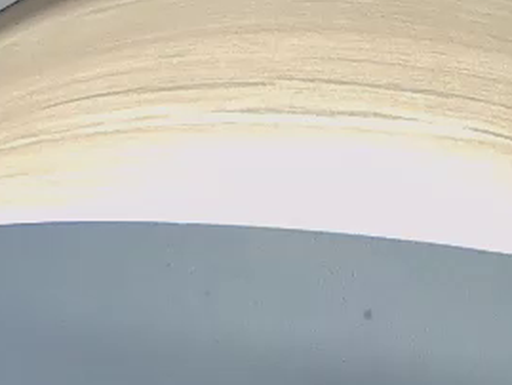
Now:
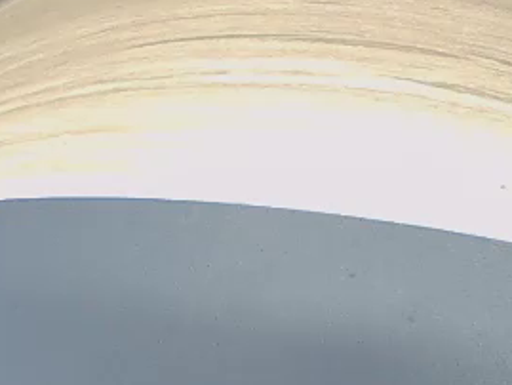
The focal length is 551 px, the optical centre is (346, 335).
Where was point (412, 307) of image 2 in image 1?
[213, 291]
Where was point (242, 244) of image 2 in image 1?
[104, 256]
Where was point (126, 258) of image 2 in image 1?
[36, 271]
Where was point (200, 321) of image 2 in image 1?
[79, 312]
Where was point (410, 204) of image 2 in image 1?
[213, 213]
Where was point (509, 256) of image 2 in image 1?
[290, 243]
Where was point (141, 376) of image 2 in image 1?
[46, 354]
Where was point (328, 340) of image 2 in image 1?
[156, 319]
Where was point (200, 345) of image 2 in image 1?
[79, 329]
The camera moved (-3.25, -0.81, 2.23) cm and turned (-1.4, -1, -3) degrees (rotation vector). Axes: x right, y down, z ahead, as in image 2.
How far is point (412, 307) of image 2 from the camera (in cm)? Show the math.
Same point in image 1: (213, 291)
Lens distortion: too large to triangulate
Depth: about 7.8 cm
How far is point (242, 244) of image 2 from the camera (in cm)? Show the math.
Same point in image 1: (104, 256)
Lens distortion: too large to triangulate
Depth: about 8.0 cm
